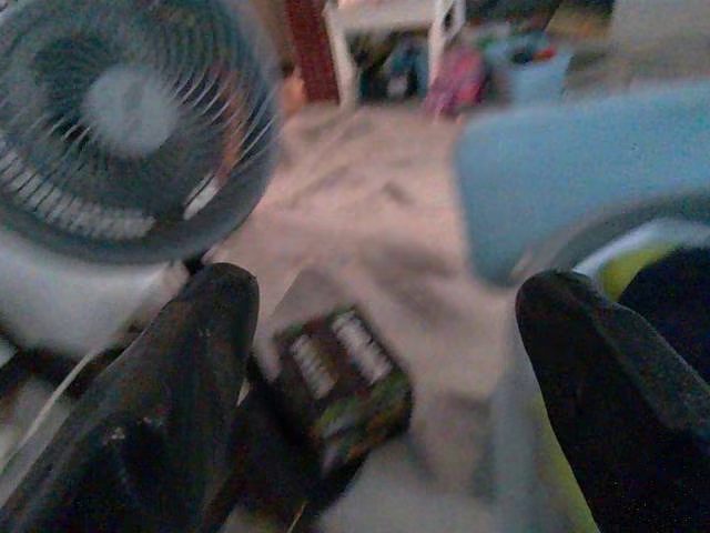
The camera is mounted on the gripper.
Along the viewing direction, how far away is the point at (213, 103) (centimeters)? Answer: about 40.7 cm
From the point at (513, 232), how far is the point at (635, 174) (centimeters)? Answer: about 11.1 cm
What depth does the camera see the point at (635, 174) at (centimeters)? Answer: about 38.6 cm
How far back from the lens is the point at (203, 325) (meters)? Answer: about 0.075 m
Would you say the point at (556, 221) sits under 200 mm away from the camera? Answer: no
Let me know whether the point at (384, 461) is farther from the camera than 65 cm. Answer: yes
